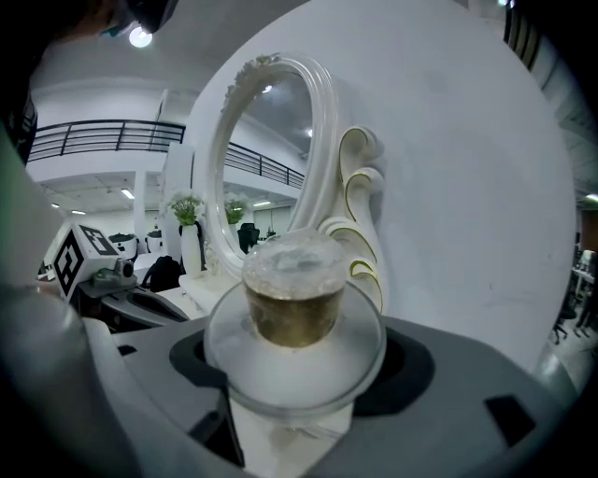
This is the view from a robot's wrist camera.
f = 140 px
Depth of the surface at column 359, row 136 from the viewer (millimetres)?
Approx. 147 millimetres.

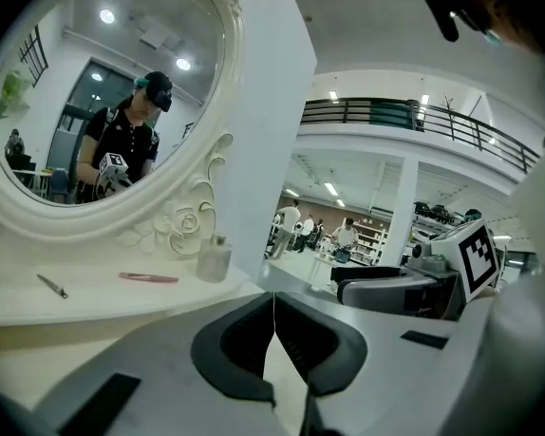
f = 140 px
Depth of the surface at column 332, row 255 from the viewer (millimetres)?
Approx. 2557 millimetres.

